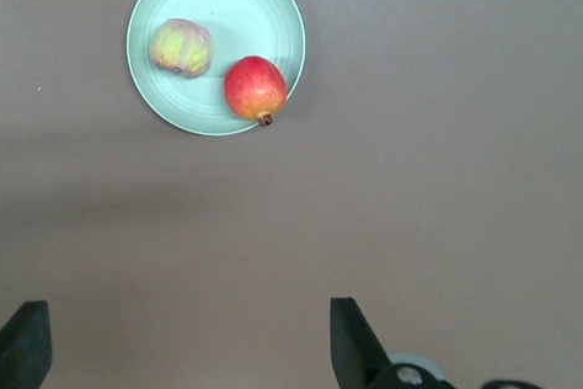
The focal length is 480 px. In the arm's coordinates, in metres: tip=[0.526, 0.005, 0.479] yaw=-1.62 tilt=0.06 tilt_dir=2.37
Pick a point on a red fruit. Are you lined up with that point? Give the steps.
Red fruit: pixel (256, 86)
Going straight down, the gripper lands at: (223, 123)
Error right in the image ~ 0.040 m
Error up in the image ~ 0.051 m
Image right, in the arm's axes = (cos(yaw), sin(yaw)) = (cos(-1.62), sin(-1.62)) = (-0.049, -0.999)
Image up, in the arm's axes = (-sin(yaw), cos(yaw)) = (0.999, -0.049)
Move = error right * image right + error up * image up = 0.040 * (-0.049, -0.999) + 0.051 * (0.999, -0.049) = (0.049, -0.042) m
Target = tip + move = (0.526, 0.005) + (0.049, -0.042) = (0.575, -0.037) m
Distance to move = sqrt(0.049**2 + (-0.042)**2) = 0.065 m
Lined up (within 0.02 m)? 0.065 >= 0.02, so no
